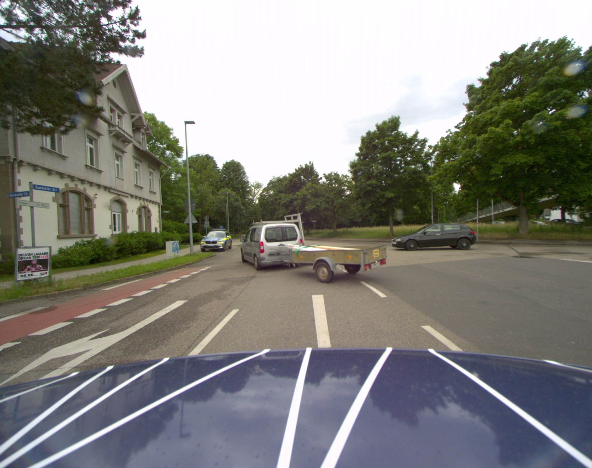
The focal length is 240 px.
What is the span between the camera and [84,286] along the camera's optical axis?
8.07m

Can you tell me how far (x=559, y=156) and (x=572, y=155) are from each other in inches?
20.2

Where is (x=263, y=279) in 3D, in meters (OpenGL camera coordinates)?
(-1.06, -1.52, -8.04)

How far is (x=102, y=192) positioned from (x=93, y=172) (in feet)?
5.31

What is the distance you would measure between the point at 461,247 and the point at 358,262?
9.21 meters

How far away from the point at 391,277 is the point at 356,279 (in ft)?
3.59

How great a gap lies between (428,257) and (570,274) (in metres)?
4.73

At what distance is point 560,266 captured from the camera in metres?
7.37

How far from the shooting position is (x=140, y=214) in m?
22.1

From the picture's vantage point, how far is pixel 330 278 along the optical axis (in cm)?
614

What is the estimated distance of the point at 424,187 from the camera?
2073 centimetres

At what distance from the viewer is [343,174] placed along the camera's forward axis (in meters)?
35.7

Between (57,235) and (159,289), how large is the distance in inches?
383

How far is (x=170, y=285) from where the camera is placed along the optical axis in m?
7.79

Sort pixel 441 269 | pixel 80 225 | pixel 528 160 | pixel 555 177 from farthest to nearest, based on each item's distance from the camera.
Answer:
pixel 555 177 > pixel 80 225 > pixel 528 160 > pixel 441 269

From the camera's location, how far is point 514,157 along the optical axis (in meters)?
13.3

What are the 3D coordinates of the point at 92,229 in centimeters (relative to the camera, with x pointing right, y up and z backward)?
(-1249, 32, -1549)

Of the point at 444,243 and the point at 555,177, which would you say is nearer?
the point at 444,243

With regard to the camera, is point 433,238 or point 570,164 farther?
point 570,164

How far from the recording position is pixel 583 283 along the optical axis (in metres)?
5.35

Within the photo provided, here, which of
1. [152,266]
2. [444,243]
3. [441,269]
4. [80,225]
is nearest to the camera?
[441,269]

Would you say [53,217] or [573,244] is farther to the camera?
[573,244]

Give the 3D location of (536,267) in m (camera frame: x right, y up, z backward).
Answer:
(7.82, -1.09, -7.27)
